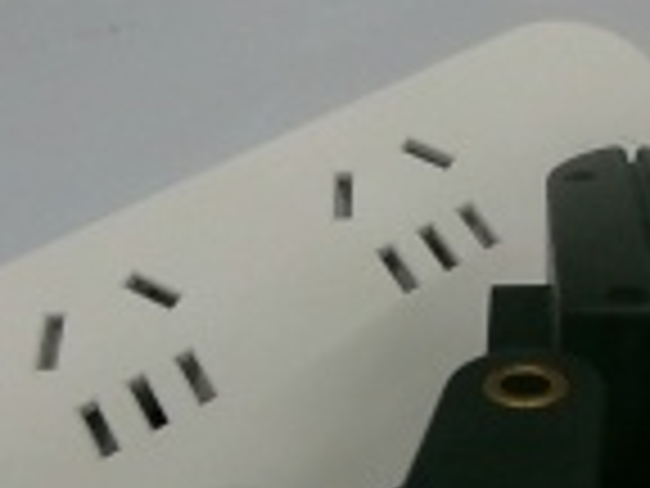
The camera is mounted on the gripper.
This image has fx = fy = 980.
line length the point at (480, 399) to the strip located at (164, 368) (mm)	66
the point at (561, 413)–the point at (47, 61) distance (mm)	158
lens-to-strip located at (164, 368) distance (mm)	133
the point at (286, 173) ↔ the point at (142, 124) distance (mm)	56
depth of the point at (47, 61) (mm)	205
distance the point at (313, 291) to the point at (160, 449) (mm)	28
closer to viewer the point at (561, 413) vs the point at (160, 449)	point at (561, 413)
